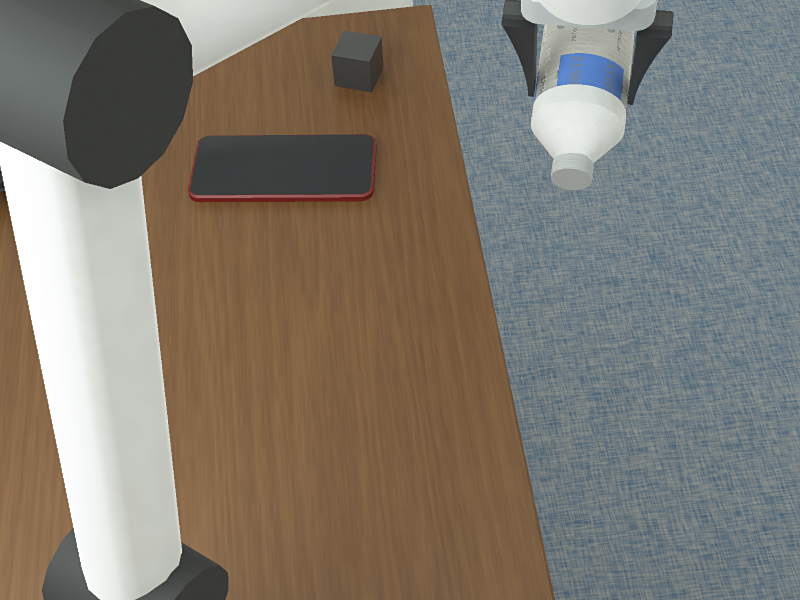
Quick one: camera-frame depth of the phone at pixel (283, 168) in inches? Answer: 40.5 inches.
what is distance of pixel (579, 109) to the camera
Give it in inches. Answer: 35.1 inches.
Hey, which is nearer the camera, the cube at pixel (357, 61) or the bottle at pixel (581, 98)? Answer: The bottle.
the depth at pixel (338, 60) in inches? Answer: 42.5 inches.
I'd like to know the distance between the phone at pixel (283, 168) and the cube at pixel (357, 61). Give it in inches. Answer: 4.8 inches.
